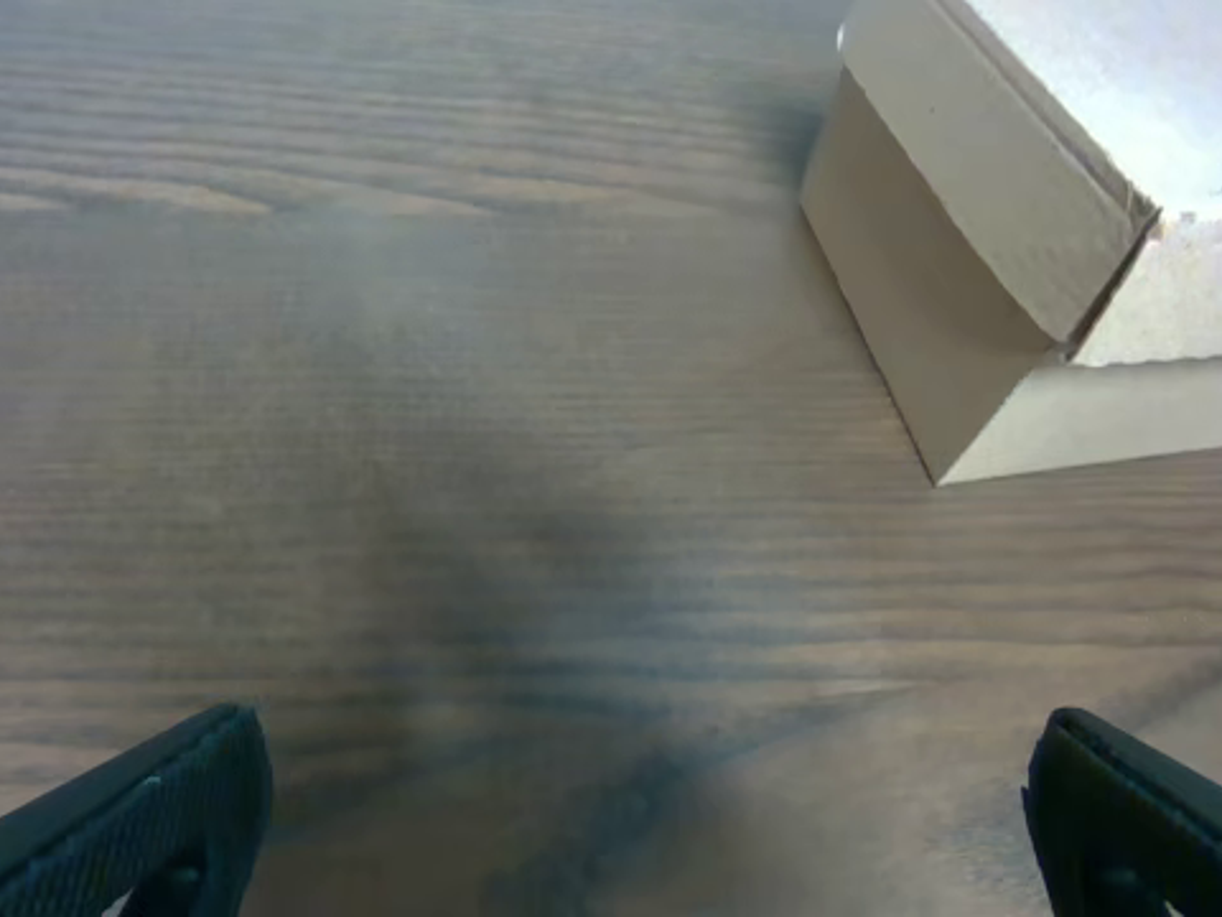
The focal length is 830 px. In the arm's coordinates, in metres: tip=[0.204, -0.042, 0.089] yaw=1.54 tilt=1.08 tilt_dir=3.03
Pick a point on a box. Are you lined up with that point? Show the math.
Box: at (1126, 194)
Spot straight below the gripper: (565, 886)
Offset right in the image ≈ 0.100 m
Offset up in the image ≈ 0.117 m
Image right, in the arm's axes = (cos(yaw), sin(yaw)) = (cos(1.54), sin(1.54)) = (0.031, 1.000)
Image up, in the arm's axes = (-sin(yaw), cos(yaw)) = (-1.000, 0.031)
Move = offset right · image right + offset up · image up = 0.100 · (0.031, 1.000) + 0.117 · (-1.000, 0.031) = (-0.114, 0.104) m
Target = tip + move = (0.204, -0.042) + (-0.114, 0.104) = (0.090, 0.062) m
Distance to move = √((-0.114)² + 0.104²) = 0.154 m
Lined up (within 0.02 m)? 0.154 ≥ 0.02, so no
